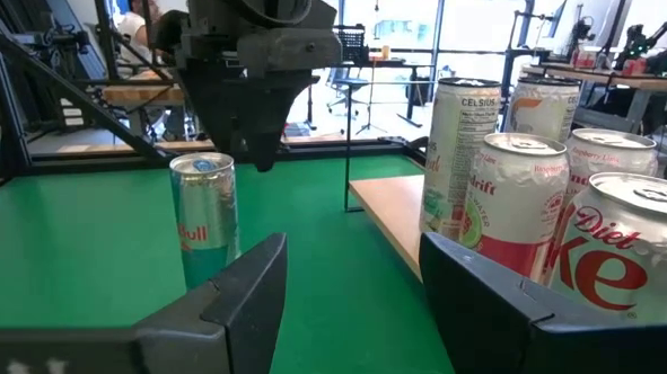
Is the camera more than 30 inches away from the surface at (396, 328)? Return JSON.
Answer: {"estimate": false}
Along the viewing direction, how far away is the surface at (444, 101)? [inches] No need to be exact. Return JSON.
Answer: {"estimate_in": 12}
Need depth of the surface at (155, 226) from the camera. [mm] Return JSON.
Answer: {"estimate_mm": 482}
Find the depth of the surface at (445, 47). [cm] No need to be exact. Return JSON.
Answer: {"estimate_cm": 356}
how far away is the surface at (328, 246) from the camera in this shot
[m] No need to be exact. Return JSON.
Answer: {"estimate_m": 0.45}
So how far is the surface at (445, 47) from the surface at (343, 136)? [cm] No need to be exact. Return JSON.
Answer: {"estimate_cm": 318}
